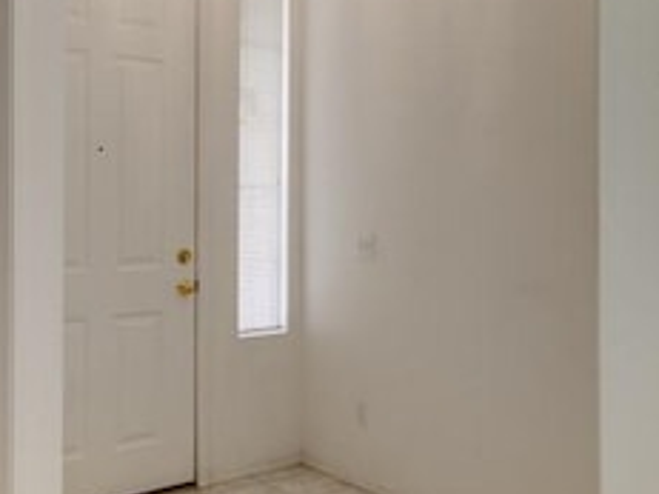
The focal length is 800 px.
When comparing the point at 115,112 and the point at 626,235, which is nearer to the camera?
the point at 626,235

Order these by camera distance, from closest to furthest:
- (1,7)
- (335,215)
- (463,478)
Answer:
(1,7), (463,478), (335,215)

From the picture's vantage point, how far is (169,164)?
11.6ft

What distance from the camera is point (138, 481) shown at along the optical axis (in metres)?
3.53

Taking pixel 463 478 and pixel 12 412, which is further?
pixel 463 478

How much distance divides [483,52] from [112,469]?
7.54 feet

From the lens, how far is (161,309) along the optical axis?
11.7 ft

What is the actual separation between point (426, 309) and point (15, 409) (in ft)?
5.82

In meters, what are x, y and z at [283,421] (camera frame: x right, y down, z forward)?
(-0.22, 0.84, 3.96)

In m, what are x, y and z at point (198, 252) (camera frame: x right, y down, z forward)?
(-0.59, 0.02, 3.63)

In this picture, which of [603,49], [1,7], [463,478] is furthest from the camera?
[463,478]

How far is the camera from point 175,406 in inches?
142

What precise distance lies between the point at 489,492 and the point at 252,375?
129 centimetres

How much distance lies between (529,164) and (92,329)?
190cm

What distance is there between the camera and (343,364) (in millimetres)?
3752

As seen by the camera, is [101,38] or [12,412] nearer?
[12,412]

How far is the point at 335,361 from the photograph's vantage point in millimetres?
3805

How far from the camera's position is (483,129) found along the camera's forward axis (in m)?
2.97

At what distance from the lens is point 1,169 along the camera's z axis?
188 centimetres

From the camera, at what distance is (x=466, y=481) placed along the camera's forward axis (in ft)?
10.3

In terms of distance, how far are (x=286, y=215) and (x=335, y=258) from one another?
0.36 metres

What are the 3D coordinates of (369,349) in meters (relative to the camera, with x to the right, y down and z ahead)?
(0.18, 0.45, 3.60)

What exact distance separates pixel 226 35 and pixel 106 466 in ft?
6.44
